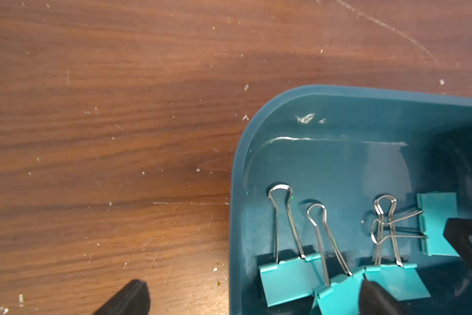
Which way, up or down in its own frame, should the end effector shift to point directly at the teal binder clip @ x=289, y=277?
Down.
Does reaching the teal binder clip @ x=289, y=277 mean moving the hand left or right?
Right.
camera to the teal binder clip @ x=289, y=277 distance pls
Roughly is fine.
Approximately 174 millimetres.
